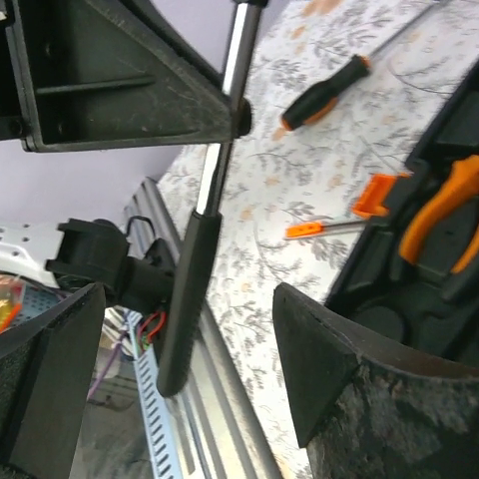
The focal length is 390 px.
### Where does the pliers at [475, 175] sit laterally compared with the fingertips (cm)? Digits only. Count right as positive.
17.6

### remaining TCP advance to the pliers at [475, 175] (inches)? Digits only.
4.1

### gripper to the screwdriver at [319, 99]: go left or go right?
right

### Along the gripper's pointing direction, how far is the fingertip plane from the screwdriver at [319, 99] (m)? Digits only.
0.282

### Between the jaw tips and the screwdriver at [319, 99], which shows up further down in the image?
the jaw tips

